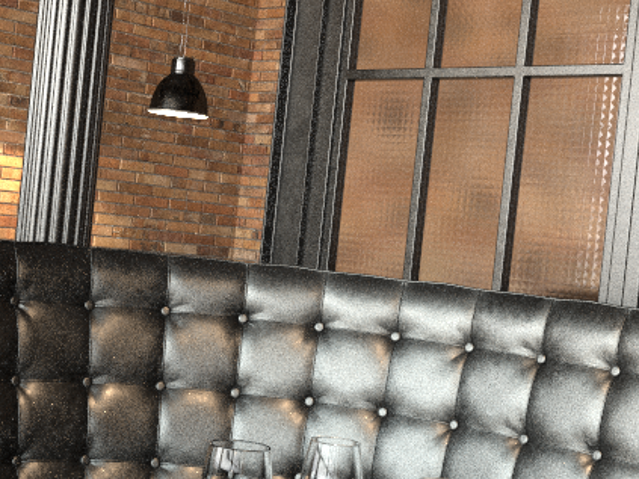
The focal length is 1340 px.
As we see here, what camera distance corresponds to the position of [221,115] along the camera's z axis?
9.12 meters

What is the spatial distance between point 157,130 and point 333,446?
707 cm

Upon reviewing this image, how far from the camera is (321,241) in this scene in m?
3.96

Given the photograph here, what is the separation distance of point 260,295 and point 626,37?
1100mm

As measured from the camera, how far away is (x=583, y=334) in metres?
2.78

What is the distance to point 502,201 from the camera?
3512mm

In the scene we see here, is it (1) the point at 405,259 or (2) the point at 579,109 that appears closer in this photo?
(2) the point at 579,109

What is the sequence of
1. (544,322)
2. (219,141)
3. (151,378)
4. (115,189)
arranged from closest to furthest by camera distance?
(544,322) < (151,378) < (115,189) < (219,141)

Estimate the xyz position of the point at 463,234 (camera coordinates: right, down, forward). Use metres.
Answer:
(0.39, -0.01, 3.62)

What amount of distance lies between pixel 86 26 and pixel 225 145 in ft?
18.5

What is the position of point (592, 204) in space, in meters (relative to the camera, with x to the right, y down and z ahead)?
(0.68, -0.09, 3.34)

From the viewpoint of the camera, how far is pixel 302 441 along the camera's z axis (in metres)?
3.05

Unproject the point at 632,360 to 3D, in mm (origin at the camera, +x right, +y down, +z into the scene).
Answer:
(625, 242, 2699)

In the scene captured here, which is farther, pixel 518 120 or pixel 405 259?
pixel 405 259

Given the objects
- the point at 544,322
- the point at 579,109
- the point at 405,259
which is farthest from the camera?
the point at 405,259

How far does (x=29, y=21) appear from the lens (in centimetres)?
800

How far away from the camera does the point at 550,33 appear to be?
3464 mm

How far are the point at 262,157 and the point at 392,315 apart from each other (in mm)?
6151

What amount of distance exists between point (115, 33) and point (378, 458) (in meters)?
5.92

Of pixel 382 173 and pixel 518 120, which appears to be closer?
pixel 518 120

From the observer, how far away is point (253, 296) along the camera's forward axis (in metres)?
3.12

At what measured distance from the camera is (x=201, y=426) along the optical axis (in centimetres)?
305

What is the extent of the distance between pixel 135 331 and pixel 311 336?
1.34 ft
